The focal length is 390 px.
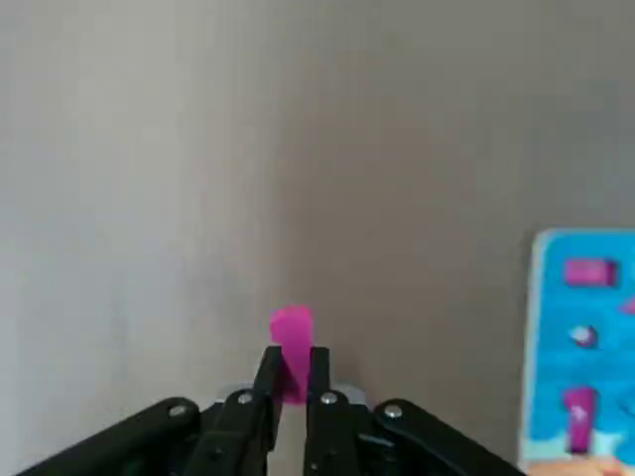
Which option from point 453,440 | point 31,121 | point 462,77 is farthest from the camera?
point 31,121

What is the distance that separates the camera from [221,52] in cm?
19.5

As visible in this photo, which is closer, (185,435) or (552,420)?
(185,435)

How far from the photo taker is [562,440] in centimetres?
20.0

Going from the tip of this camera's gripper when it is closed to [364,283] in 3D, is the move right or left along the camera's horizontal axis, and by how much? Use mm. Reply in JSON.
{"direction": "right", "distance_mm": 33}

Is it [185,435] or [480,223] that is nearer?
[185,435]

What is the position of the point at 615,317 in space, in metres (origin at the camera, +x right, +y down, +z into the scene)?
(0.148, 0.037, 0.191)

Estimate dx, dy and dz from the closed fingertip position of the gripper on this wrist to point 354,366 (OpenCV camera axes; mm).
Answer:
(28, 18, 58)

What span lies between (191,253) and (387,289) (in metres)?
0.108

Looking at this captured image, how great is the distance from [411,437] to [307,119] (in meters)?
0.154

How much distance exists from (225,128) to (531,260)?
17.2 centimetres

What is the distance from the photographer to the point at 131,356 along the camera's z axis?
0.221m

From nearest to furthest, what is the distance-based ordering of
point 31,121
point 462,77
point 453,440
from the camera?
point 453,440 < point 462,77 < point 31,121

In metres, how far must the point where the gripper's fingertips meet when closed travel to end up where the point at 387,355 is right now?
0.073

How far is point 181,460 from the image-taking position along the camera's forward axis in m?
0.077

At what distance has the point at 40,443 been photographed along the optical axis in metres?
0.233

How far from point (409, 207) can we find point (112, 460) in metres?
0.161

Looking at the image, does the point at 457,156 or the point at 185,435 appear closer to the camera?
the point at 185,435

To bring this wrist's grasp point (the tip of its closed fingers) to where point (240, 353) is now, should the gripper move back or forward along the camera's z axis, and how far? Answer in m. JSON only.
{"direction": "forward", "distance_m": 0.059}

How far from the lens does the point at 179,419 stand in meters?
0.100

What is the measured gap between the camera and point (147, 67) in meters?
0.199

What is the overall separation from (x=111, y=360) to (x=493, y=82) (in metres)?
0.255

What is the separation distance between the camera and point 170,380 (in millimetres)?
221

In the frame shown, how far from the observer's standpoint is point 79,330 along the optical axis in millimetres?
222

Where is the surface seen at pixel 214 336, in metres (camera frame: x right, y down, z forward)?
(-0.058, 0.052, 0.215)

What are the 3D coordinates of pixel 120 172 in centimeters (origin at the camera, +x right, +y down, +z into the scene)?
(-10.8, -3.9, 20.8)

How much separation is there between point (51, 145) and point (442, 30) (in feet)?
0.702
